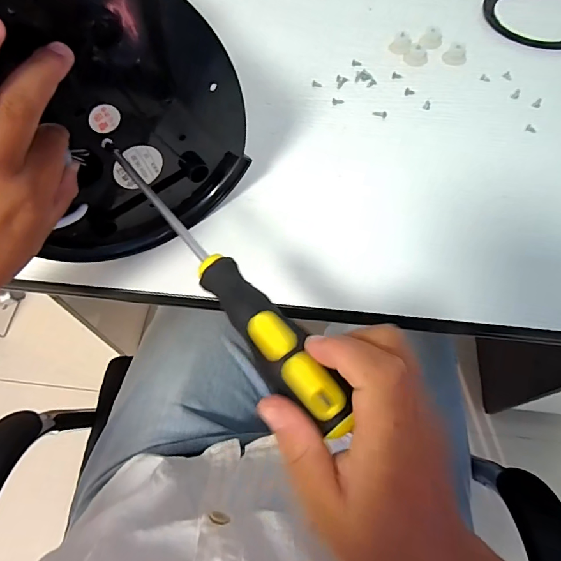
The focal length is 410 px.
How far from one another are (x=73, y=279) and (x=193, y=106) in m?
0.187

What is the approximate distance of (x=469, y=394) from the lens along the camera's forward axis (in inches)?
42.22

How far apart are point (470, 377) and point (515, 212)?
839mm

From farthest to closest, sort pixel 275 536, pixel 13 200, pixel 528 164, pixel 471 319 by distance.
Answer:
pixel 528 164 → pixel 471 319 → pixel 275 536 → pixel 13 200

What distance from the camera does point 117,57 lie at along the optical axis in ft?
0.732

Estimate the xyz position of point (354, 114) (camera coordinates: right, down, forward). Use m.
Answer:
(0.076, -0.172, 0.417)

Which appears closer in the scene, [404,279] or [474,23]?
[404,279]

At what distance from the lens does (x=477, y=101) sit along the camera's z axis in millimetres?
421

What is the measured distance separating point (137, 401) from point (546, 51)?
59.8 cm

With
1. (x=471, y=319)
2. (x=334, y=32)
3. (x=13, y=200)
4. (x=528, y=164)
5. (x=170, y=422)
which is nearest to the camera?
(x=13, y=200)

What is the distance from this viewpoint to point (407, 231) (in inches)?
13.90

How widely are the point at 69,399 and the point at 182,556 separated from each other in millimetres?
1135

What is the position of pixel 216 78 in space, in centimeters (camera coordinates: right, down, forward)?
(-4.3, -13.4, 26.3)

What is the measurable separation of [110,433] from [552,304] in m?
0.437

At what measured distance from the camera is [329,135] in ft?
1.335

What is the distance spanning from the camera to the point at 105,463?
0.429 m

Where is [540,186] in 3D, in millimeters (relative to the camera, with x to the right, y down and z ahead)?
(231, -85, 373)

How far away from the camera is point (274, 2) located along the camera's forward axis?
508 millimetres

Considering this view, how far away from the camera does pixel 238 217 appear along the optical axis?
36.4 centimetres

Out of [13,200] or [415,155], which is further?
[415,155]

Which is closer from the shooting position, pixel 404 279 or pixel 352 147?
pixel 404 279

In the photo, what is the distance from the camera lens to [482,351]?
3.546ft

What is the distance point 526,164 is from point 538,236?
0.257 ft
